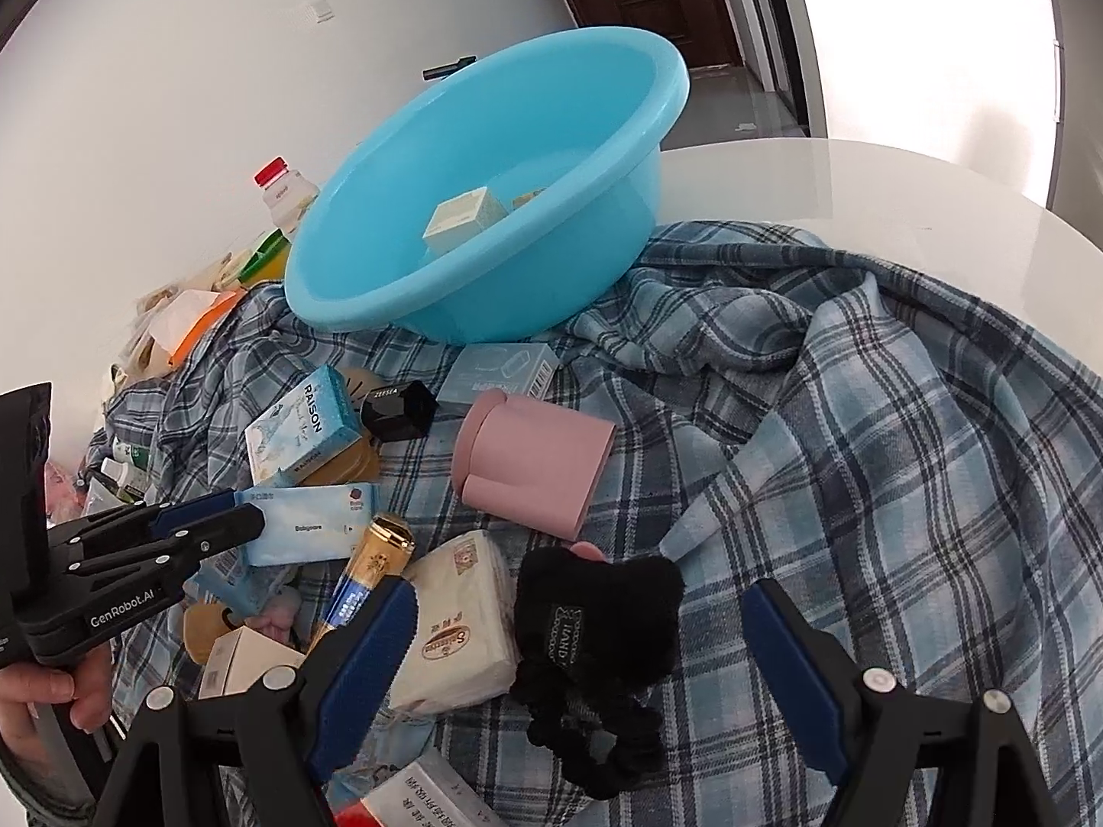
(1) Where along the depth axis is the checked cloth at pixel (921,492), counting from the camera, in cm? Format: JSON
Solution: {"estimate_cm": 14.8}
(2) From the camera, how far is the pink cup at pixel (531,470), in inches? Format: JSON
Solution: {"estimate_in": 8.5}
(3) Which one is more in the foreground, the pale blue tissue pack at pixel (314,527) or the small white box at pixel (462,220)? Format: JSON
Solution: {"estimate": "pale blue tissue pack"}
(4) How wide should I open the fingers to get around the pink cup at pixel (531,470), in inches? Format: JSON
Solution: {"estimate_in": 2.7}
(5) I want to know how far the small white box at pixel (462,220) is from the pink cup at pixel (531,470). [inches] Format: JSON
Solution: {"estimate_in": 8.5}
